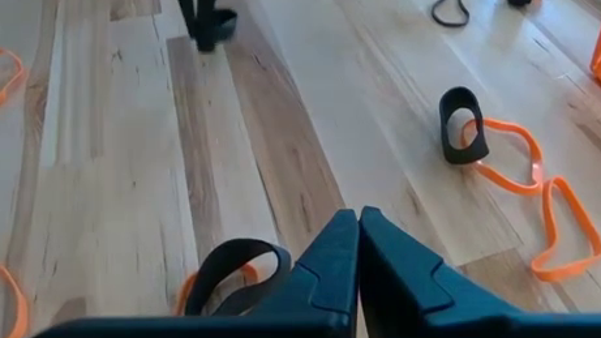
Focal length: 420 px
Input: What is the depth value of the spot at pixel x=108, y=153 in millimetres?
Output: 278 mm
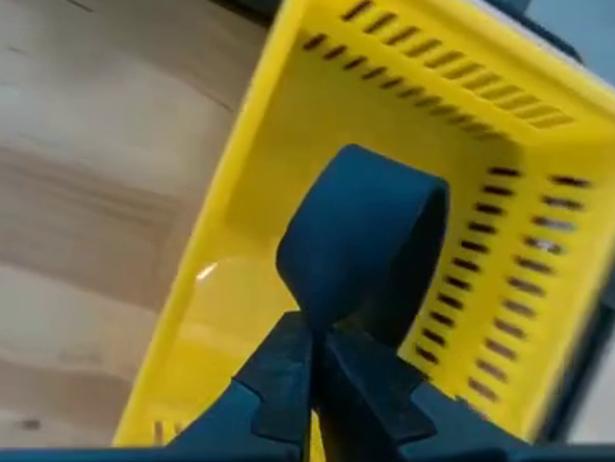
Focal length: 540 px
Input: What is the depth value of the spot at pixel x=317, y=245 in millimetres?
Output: 107 mm
